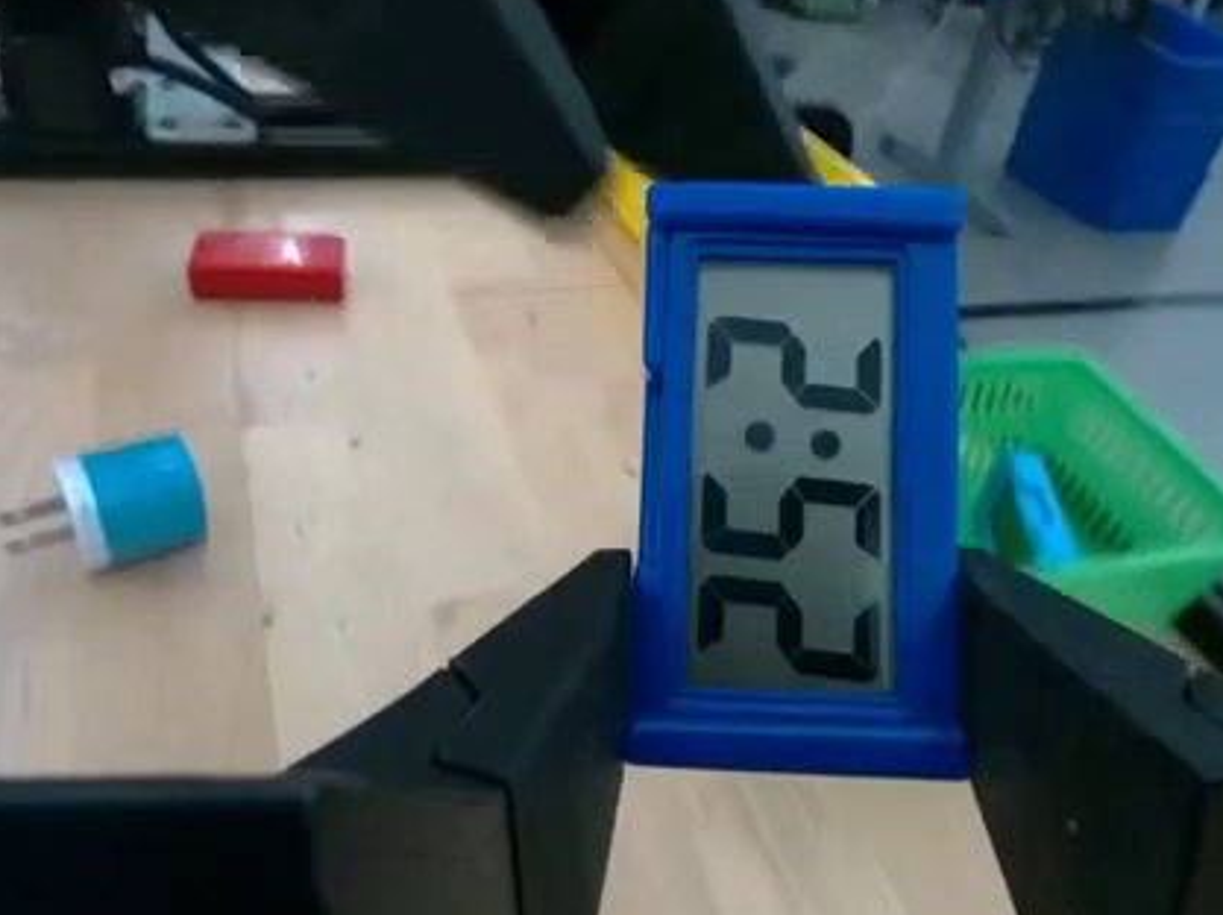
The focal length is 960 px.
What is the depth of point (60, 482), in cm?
26.9
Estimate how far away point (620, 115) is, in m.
0.183
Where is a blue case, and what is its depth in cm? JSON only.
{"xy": [740, 728], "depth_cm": 9.3}
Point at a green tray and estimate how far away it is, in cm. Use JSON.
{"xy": [1165, 526], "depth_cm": 34.0}
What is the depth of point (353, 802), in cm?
3.9
